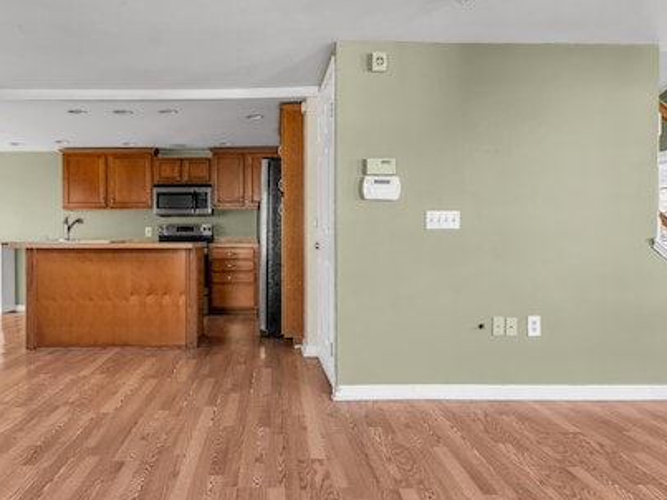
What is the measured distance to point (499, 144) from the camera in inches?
137

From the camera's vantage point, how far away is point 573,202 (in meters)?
3.55

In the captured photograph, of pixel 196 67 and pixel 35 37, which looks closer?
pixel 35 37

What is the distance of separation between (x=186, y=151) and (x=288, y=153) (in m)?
3.06

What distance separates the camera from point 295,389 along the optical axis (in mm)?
3557

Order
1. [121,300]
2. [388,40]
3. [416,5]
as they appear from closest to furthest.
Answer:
[416,5] < [388,40] < [121,300]

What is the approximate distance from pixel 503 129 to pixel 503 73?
338 millimetres

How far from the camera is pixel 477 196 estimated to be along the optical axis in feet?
11.4

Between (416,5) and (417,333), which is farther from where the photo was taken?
(417,333)

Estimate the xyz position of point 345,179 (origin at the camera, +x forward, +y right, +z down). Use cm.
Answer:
(340, 6, -43)

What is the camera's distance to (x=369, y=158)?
3.40 m

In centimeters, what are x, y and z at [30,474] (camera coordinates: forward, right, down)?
(218, -124, 92)

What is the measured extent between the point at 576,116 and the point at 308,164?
195 cm

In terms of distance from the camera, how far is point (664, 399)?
3.59 m

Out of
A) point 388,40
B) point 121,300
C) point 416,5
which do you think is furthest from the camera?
point 121,300

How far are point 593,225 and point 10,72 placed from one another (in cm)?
396

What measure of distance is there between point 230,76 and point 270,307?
2.26 m

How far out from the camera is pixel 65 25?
9.49 ft

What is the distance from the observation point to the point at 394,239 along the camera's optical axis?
343 cm

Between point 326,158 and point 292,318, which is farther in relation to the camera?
point 292,318

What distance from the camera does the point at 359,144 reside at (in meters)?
3.39

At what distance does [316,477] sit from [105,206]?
5.90m

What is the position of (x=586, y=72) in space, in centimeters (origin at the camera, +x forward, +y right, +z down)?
(354, 151, -107)
